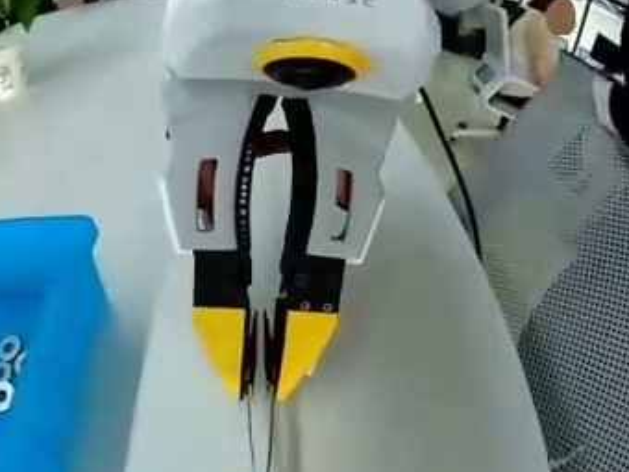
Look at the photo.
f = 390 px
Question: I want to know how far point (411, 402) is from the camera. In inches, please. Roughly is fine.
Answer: I'd estimate 7in.

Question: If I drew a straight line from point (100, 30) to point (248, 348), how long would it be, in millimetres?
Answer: About 899mm apart.

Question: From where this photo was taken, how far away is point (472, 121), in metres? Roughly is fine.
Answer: Its depth is about 2.43m.

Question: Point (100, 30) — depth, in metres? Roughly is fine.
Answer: Its depth is about 0.72m.

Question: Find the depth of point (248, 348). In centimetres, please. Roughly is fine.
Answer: Depth: 15cm.

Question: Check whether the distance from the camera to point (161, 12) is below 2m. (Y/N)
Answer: Y

